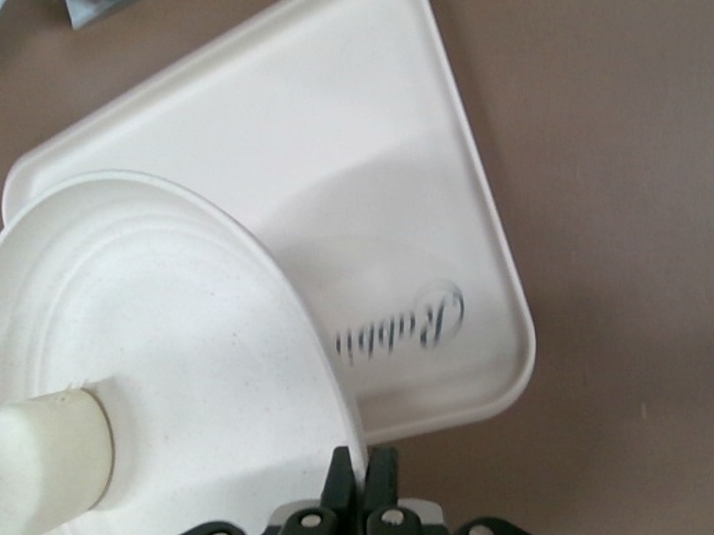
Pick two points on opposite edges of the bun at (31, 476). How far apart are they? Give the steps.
Actual size ≈ 5.1 cm
Edge pixels: (2, 406), (53, 528)
Size in the image = √((53 - 2)² + (528 - 406)²) = 132 px
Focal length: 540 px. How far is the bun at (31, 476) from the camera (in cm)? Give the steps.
Distance from the camera = focal length × actual size / size in the image = 540 × 5.1 / 132 = 20.9 cm
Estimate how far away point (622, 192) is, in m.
0.22
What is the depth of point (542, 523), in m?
0.24
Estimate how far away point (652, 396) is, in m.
0.22
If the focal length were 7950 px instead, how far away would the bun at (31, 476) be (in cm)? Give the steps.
Distance from the camera = focal length × actual size / size in the image = 7950 × 5.1 / 132 = 307.2 cm
